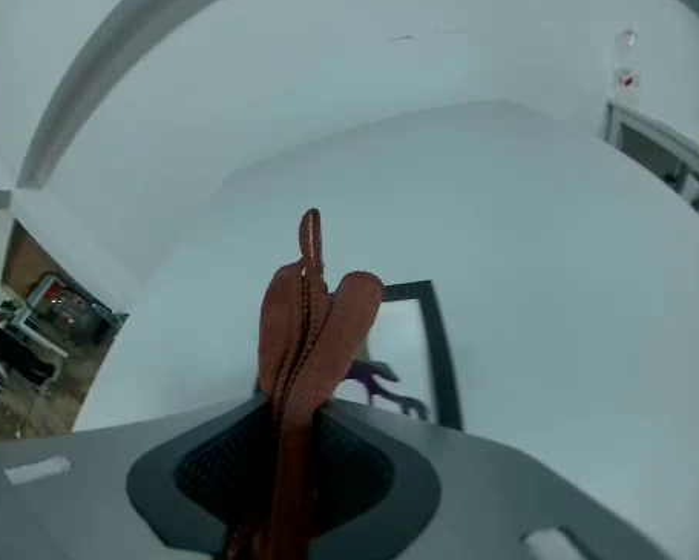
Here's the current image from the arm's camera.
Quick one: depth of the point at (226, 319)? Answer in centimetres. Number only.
22.8
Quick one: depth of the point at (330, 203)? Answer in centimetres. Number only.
34.0
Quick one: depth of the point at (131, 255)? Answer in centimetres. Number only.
115.5
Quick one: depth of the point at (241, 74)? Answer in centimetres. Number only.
56.8
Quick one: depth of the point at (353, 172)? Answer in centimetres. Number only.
40.0
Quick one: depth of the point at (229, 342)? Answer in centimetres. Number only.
20.6
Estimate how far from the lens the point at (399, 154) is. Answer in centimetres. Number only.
40.9
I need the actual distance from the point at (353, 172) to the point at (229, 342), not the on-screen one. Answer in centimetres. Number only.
34.7
